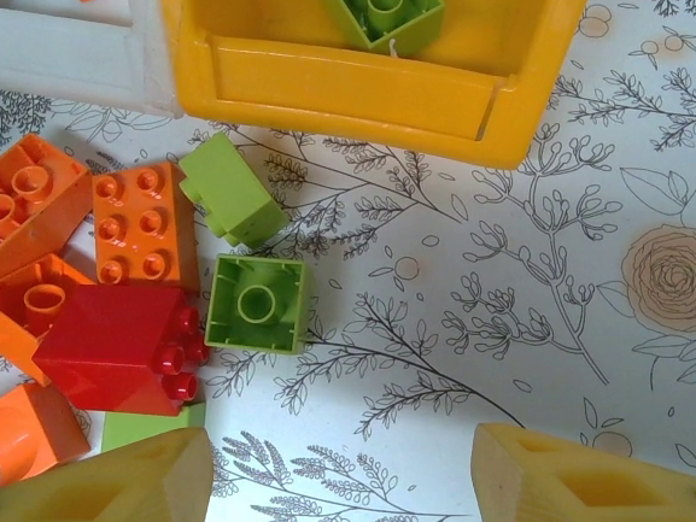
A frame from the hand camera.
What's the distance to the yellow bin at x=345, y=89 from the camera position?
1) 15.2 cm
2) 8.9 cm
1)
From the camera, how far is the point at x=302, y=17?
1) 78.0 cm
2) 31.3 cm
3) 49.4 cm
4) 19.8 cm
4)
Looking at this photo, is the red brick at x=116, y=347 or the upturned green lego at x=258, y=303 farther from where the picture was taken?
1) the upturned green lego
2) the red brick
1)
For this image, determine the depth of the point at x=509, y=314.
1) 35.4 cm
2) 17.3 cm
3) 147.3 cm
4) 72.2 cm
2)
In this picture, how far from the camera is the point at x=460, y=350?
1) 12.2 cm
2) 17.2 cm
2)
